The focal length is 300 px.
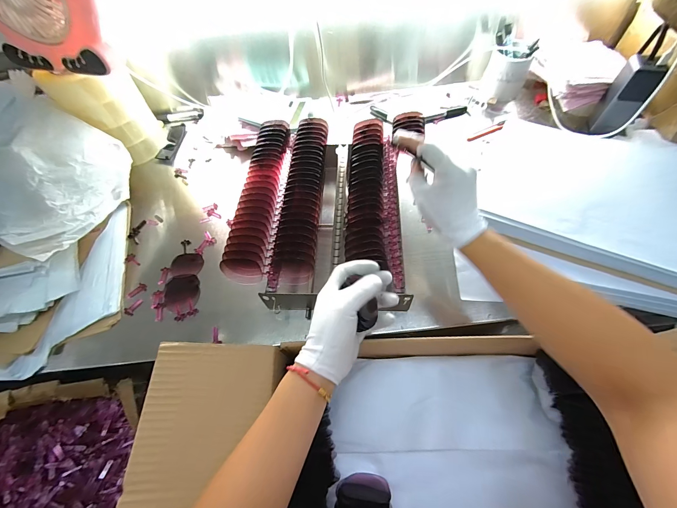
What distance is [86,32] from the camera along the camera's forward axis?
1.507 feet

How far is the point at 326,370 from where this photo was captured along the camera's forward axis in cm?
29.1

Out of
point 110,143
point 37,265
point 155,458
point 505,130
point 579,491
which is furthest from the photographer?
point 505,130

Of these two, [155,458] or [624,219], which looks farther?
[624,219]

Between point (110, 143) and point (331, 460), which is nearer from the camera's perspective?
point (331, 460)

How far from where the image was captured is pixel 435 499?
350 millimetres

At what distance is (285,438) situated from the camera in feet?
0.874

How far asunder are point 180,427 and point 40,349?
292 mm

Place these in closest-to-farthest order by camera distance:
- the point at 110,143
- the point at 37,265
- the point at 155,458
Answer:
the point at 155,458 < the point at 37,265 < the point at 110,143

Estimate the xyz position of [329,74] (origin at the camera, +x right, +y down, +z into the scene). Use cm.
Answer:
(-2.4, -48.2, 79.3)

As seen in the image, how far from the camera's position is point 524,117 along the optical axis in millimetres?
674

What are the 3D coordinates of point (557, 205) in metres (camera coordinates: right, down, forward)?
(0.359, -0.079, 0.485)

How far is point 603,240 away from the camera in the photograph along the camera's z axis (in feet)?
1.435

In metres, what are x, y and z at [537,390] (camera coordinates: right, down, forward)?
(0.269, 0.184, 0.400)

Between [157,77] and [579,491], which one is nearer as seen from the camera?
[579,491]

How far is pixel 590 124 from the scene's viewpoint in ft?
2.032

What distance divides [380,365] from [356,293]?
0.518 ft

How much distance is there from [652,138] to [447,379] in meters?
0.632

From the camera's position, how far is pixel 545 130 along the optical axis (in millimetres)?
621

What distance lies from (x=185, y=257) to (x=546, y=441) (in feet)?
2.113

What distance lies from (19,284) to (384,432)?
21.82 inches

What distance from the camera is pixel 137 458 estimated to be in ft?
0.956

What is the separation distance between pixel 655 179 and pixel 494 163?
0.234m
